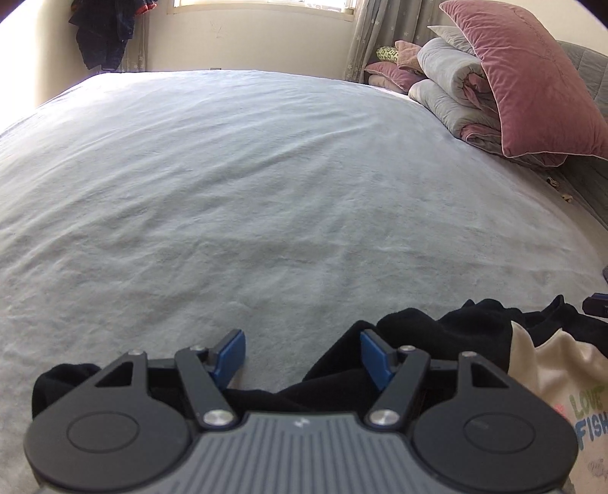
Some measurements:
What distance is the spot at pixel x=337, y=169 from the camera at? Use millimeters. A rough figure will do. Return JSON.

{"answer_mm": 340}

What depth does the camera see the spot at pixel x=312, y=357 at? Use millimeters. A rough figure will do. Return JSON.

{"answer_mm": 159}

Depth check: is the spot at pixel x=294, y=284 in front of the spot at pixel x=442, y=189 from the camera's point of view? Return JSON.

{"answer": true}

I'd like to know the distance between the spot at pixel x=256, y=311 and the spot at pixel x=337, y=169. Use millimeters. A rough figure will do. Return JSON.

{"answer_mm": 235}

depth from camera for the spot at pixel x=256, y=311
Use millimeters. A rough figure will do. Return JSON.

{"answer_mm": 176}

